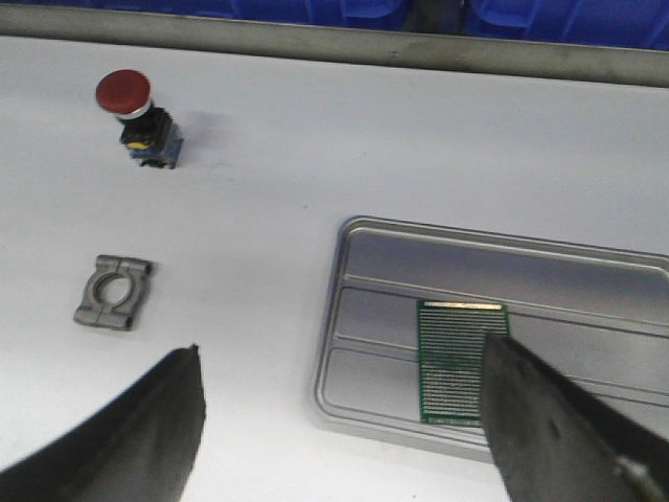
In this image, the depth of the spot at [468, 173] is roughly 0.39 m.
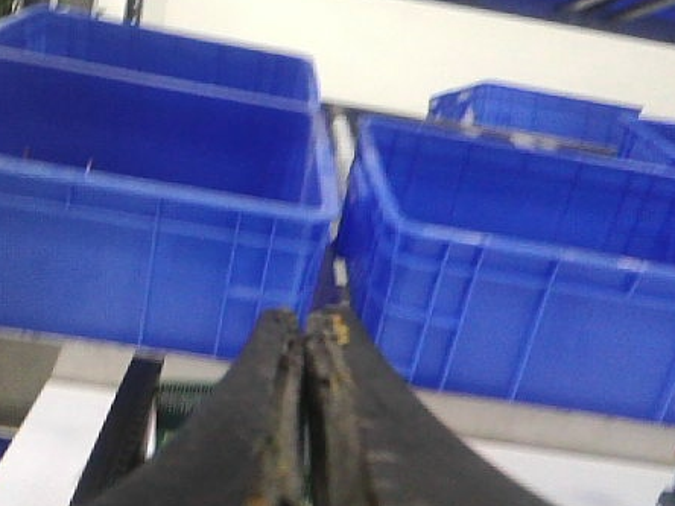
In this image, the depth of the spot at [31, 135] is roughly 0.85 m.
